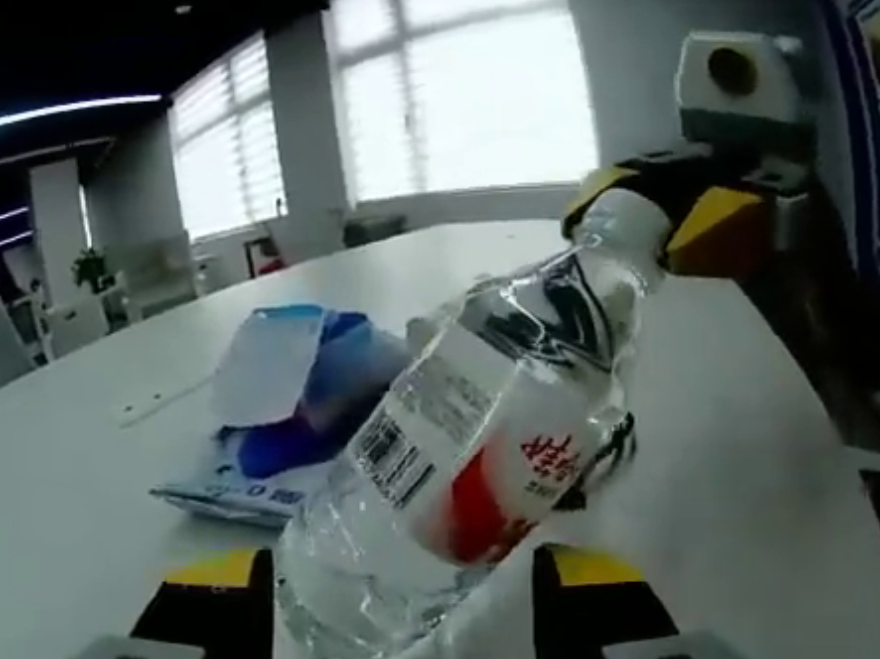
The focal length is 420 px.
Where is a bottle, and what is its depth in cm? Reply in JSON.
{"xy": [485, 431], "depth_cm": 8.6}
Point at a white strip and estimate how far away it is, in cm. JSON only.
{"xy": [96, 104], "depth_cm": 261.7}
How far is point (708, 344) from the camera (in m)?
0.335
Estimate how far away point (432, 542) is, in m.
0.086
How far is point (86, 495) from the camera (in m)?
0.232
